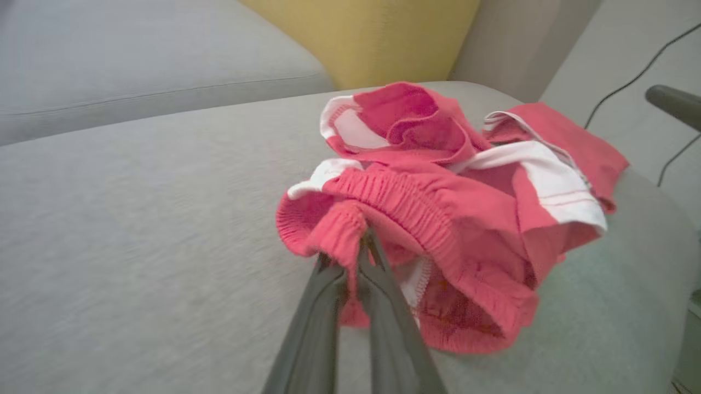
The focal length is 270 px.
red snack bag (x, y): Not in frame.
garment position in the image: column 466, row 208
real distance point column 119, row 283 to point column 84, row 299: 1.8 cm.
